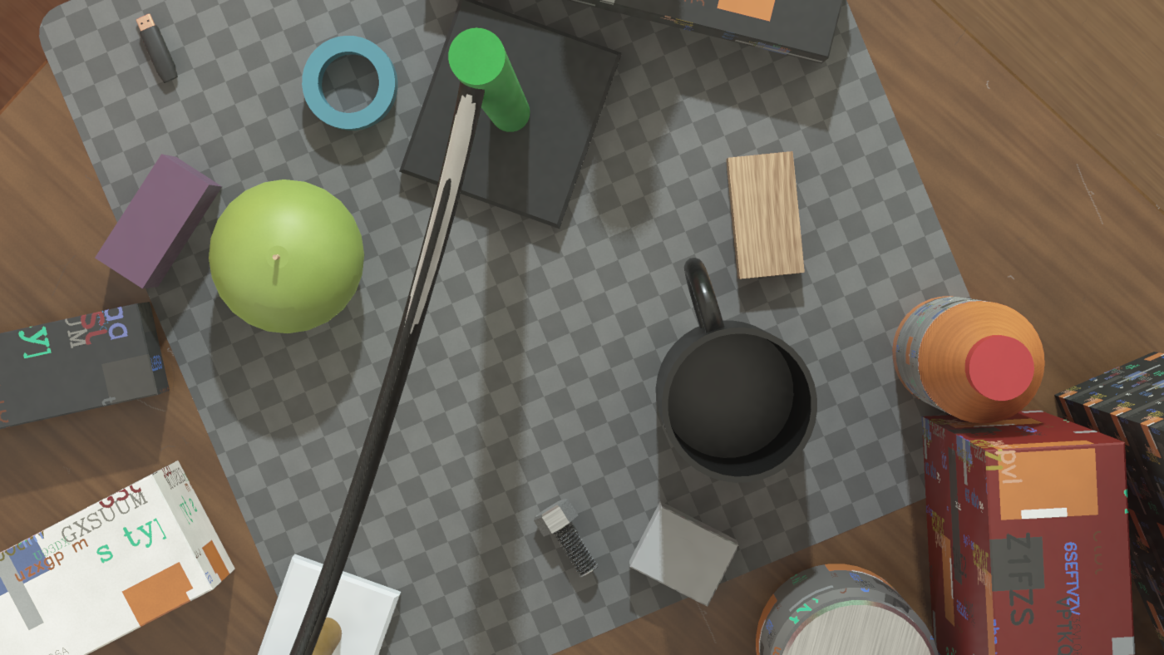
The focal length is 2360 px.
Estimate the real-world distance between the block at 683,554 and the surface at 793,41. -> approx 27 centimeters
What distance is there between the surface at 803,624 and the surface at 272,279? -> Just about 31 centimeters.
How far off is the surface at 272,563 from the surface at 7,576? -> Somewhere around 14 centimeters.
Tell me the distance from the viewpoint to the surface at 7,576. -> 118 centimeters or so.
